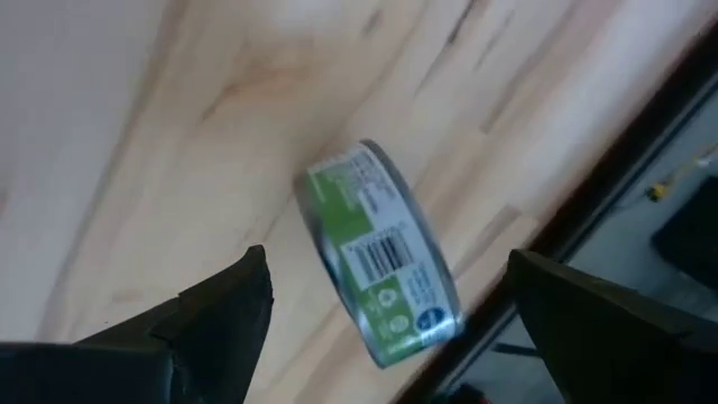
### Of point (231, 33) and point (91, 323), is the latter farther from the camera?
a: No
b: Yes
b

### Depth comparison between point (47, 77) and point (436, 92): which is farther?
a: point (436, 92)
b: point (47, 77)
a

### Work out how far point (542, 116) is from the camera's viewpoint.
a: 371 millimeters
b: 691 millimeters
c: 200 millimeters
c

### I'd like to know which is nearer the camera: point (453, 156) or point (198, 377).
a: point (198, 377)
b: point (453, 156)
a

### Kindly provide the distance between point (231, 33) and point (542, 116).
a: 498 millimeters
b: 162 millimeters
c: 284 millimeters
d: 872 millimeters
b

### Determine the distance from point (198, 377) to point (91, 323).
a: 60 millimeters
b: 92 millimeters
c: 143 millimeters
c

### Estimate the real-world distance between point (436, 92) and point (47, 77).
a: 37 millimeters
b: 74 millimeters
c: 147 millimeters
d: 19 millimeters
c

